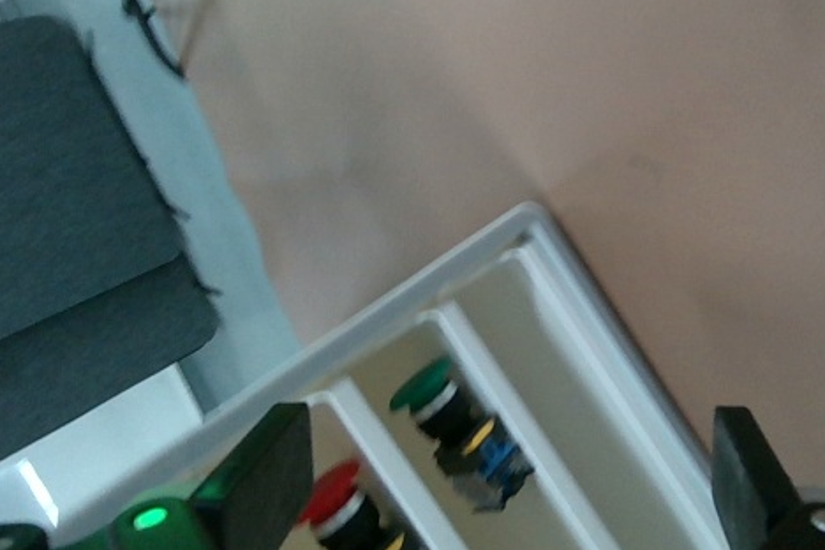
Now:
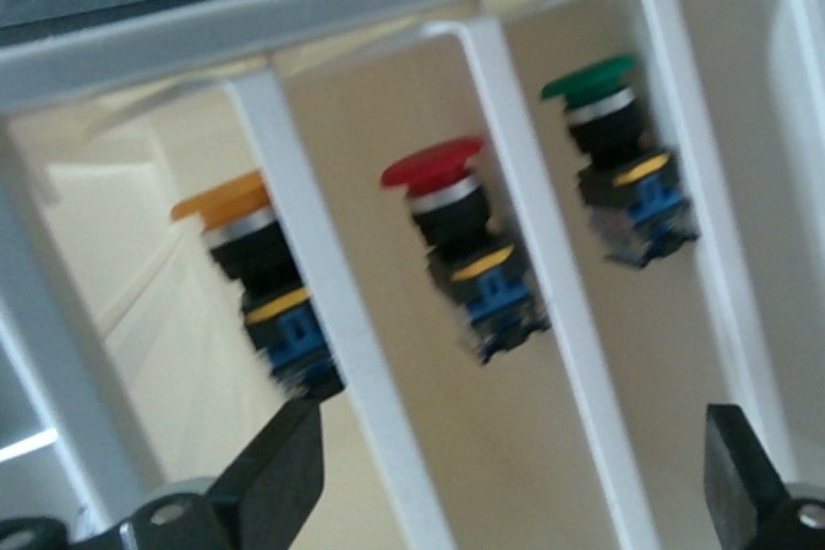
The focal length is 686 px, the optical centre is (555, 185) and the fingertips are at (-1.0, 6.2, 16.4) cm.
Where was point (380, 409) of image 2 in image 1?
out of view
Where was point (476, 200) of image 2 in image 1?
[366, 508]
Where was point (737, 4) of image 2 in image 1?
[504, 298]
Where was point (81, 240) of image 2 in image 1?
out of view
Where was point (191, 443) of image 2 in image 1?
out of view
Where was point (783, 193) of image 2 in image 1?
[583, 406]
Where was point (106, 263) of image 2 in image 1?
out of view
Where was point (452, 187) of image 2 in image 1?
[345, 506]
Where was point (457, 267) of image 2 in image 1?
out of view
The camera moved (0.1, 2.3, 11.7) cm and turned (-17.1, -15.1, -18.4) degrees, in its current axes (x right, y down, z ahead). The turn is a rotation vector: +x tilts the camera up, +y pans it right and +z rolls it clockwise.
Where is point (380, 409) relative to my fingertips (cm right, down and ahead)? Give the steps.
Same point in image 1: out of view, so can't triangulate
Depth by eye ≈ 19.3 cm
Right of the camera = (x - centre x) · depth / focal length = (380 - 555) · 19.3 / 686 = -4.9 cm
Down from the camera = (y - centre y) · depth / focal length = (409 - 185) · 19.3 / 686 = 6.3 cm
Offset = (right, down, depth) - fingertips = (-4.9, 6.3, 19.3) - (-1.0, 6.2, 16.4) = (-3.9, 0.1, 2.9) cm
Would the fingertips close on that exact spot? no
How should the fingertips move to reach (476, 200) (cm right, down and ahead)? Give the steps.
Same point in image 1: (366, 508)
Lens distortion: small
With the camera's turn undone = (366, 508) rotated by (17.1, 15.1, 18.4) degrees = (507, 238)
Parallax in y = 238 - 200 = 38 px
Pixels from centre = 238 - 185 = 53 px
Depth = (focal length · move down - pixels from centre · move ahead) / parallax = (686 · 2.3 - 53 · 11.7) / 38 = (1577.8 - 620.1) / 38 = 957.7 / 38 = 25.2 cm
Right of the camera = (x - centre x) · depth / focal length = (476 - 555) · 25.2 / 686 = -2.9 cm
Down from the camera = (y - centre y) · depth / focal length = (200 - 185) · 25.2 / 686 = 0.6 cm
Offset = (right, down, depth) - fingertips = (-2.9, 0.6, 25.2) - (-1.0, 6.2, 16.4) = (-1.9, -5.6, 8.8) cm
Would the fingertips close on that exact spot? no
